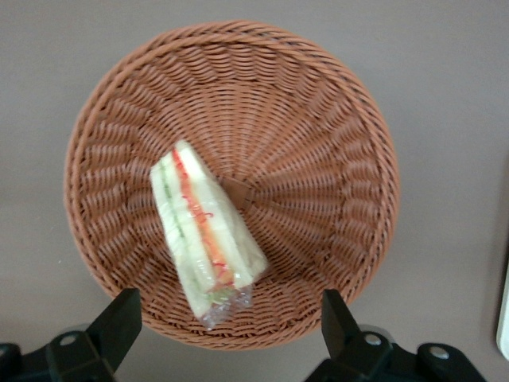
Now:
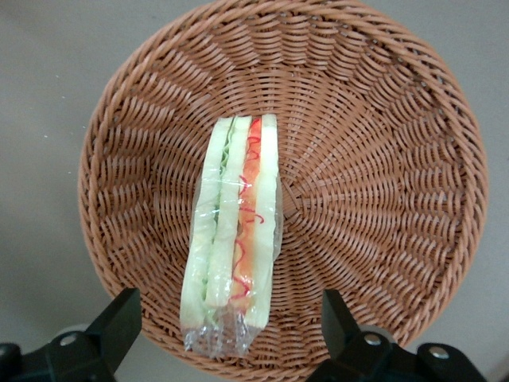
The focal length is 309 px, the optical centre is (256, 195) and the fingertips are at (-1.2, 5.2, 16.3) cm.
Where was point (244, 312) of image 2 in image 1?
[232, 281]
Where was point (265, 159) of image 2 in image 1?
[192, 173]
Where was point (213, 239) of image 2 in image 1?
[187, 248]
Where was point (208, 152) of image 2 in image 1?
[155, 195]
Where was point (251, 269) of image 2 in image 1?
[219, 251]
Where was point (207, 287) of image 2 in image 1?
[198, 282]
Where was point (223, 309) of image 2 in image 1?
[215, 289]
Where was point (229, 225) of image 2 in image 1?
[192, 233]
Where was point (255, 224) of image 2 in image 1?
[208, 220]
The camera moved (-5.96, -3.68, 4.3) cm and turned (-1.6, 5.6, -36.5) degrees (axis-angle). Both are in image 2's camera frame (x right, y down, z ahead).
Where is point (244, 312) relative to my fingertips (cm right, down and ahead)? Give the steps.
In image 1: (232, 281)
Lens distortion: small
With the camera's turn undone = (232, 281) rotated by (1.6, -5.6, 36.5) degrees = (159, 233)
Parallax in x = 159 - 244 = -85 px
Pixels from centre = 159 - 256 = -97 px
Depth = (focal length * move right - pixels from centre * move ahead) / parallax = (309 * (-5.96) - (-97) * 4.3) / (-85) = (-1841.64 - (-417.1)) / (-85) = -1424.54 / (-85) = 16.8 cm
Right of the camera = (x - centre x) * depth / focal length = (244 - 256) * 16.8 / 309 = -0.7 cm
Down from the camera = (y - centre y) * depth / focal length = (312 - 195) * 16.8 / 309 = 6.4 cm
From the fingertips = (right, down, depth) - fingertips = (-0.7, 6.4, 16.8) - (-1.2, 5.2, 16.3) = (0.5, 1.2, 0.5) cm
Between the fingers? maybe
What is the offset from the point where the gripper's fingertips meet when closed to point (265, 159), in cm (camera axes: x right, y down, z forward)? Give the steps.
In image 1: (192, 173)
Lens distortion: small
With the camera's turn undone = (192, 173) rotated by (1.6, -5.6, 36.5) degrees = (191, 120)
Parallax in x = 191 - 265 = -74 px
Pixels from centre = 191 - 256 = -65 px
Depth = (focal length * move right - pixels from centre * move ahead) / parallax = (309 * (-5.96) - (-65) * 4.3) / (-74) = (-1841.64 - (-279.5)) / (-74) = -1562.14 / (-74) = 21.1 cm
Right of the camera = (x - centre x) * depth / focal length = (265 - 256) * 21.1 / 309 = 0.6 cm
Down from the camera = (y - centre y) * depth / focal length = (159 - 195) * 21.1 / 309 = -2.5 cm
From the fingertips = (right, down, depth) - fingertips = (0.6, -2.5, 21.1) - (-1.2, 5.2, 16.3) = (1.8, -7.7, 4.8) cm
Between the fingers? no
